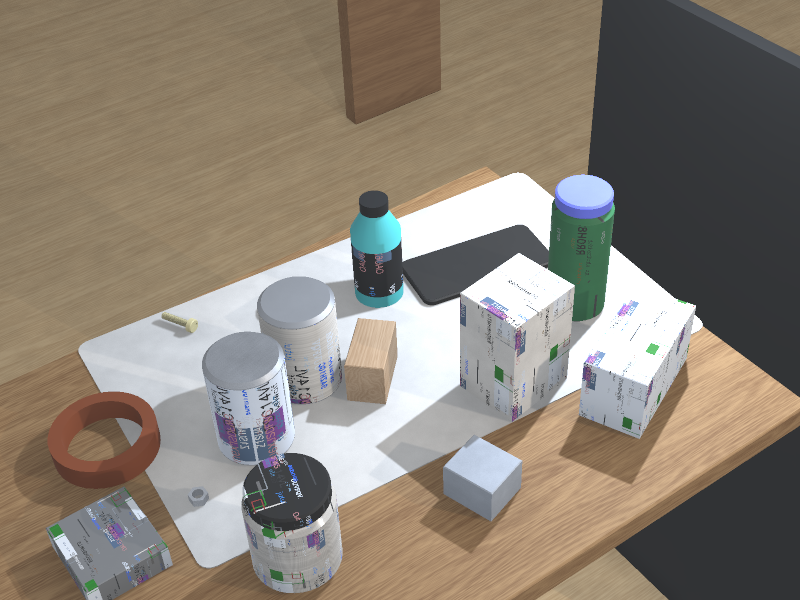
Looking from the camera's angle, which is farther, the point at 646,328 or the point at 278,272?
the point at 278,272

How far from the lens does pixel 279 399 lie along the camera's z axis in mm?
1049

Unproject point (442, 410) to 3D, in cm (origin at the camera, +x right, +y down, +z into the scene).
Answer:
(4.2, 10.8, 113.2)

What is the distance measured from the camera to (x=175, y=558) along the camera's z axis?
1.014 metres

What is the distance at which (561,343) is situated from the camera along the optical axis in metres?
1.113

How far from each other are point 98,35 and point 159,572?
8.696 ft

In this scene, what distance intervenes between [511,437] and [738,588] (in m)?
0.768

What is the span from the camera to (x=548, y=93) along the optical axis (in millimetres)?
3042

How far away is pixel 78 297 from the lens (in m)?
2.496

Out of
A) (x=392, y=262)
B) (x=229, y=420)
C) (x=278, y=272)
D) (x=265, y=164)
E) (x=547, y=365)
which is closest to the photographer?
(x=229, y=420)

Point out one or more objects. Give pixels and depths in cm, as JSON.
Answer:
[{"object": "box", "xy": [515, 335], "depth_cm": 104.1}, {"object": "bolt", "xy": [188, 324], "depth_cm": 121.9}]

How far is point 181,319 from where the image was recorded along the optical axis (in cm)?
122.8

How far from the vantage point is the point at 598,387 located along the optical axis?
1083 millimetres

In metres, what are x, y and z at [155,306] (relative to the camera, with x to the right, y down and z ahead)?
(-0.520, 0.014, 2.466)

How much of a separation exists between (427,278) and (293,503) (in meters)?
0.406

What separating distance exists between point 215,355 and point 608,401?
14.44 inches

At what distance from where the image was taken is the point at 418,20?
2.892m

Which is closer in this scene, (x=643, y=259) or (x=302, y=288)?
(x=302, y=288)
